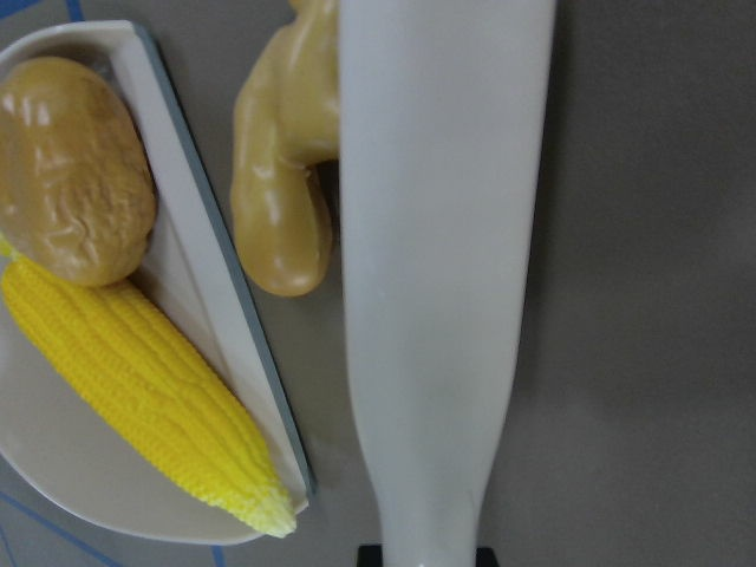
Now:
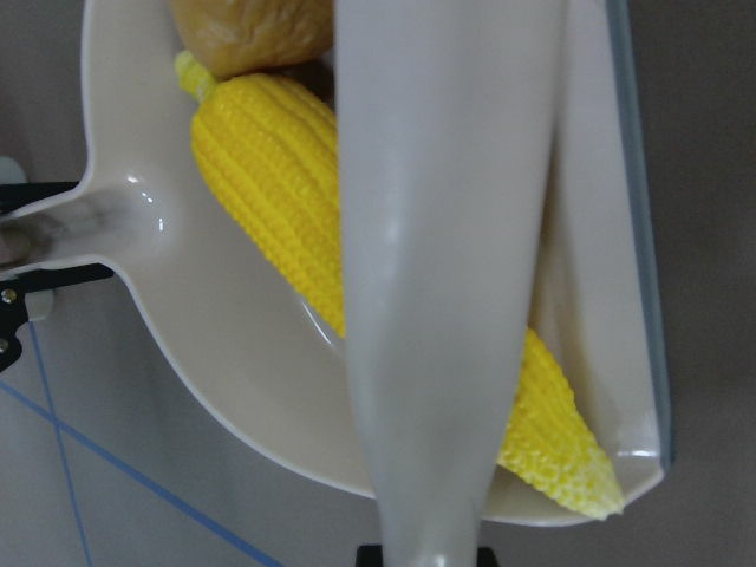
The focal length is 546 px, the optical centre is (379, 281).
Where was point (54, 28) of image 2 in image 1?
out of view
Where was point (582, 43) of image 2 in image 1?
[199, 235]
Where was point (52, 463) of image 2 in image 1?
out of view
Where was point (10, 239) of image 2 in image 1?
out of view
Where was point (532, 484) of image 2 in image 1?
[227, 513]
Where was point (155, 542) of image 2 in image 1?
out of view
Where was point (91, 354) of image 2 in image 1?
out of view
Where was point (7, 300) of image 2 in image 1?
out of view
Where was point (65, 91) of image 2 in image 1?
out of view
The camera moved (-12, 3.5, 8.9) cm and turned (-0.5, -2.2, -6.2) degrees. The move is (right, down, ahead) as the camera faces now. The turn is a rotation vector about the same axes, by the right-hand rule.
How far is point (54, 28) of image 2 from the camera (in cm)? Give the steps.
In image 1: out of view, so can't triangulate
Estimated depth ~ 31.8 cm
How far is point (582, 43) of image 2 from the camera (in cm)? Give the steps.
In image 1: (199, 235)
Lens distortion: small
Corrected for the turn = (199, 235) rotated by (0.5, 2.2, 6.2) degrees = (228, 213)
Parallax in x = 228 - 582 = -354 px
Pixels from centre = 228 - 379 = -151 px
Depth = (focal length * move right - pixels from centre * move ahead) / parallax = (546 * (-12) - (-151) * 8.9) / (-354) = (-6552 - (-1343.9)) / (-354) = -5208.1 / (-354) = 14.7 cm
